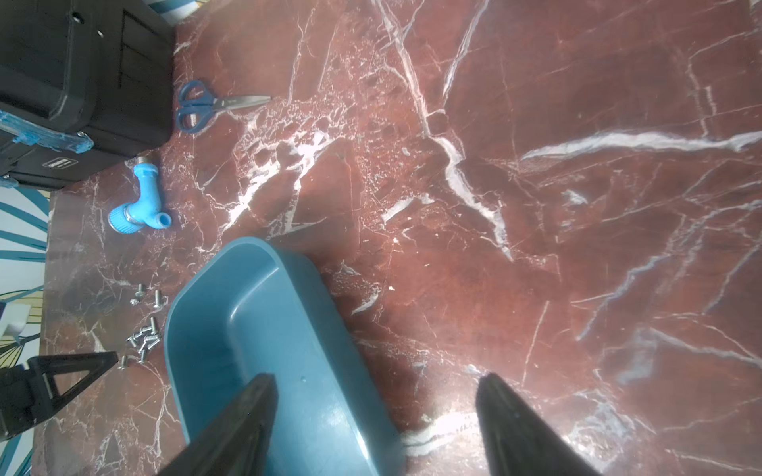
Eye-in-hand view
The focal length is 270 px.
1. Find the left/right offset of the blue pipe fitting at (131, 217) relative to the tips of the gripper. (in centimetres) Just the number. Count right as positive.
-34.4
2. If the hand keeps moving straight where it points, how far until the fingertips are level with the blue pipe fitting at (131, 217)? (in centimetres) Just the number.
27.9
